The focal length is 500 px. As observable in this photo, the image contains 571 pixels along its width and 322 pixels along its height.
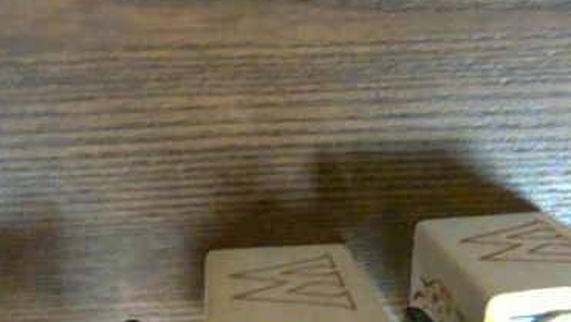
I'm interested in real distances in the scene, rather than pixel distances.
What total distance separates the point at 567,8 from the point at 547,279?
54 mm

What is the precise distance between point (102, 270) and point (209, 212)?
2.6cm

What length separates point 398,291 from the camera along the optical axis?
0.114 meters

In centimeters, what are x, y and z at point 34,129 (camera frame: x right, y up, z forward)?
(-4.9, 0.6, 9.5)

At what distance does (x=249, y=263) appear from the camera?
100 millimetres

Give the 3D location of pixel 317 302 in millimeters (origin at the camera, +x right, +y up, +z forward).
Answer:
(5, -24, 86)

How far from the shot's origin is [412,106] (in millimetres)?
103

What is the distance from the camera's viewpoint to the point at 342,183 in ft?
0.347

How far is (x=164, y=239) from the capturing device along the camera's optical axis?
0.104 metres

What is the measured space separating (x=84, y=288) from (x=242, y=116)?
0.164 feet

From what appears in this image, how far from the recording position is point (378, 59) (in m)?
0.100

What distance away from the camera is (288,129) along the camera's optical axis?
0.332 feet

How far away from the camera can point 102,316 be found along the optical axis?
4.20 inches

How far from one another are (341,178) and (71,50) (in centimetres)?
5.8

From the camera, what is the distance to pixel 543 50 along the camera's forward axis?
0.104 m

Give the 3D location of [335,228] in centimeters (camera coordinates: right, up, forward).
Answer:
(1.0, -1.4, 10.8)

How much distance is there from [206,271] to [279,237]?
0.70 inches
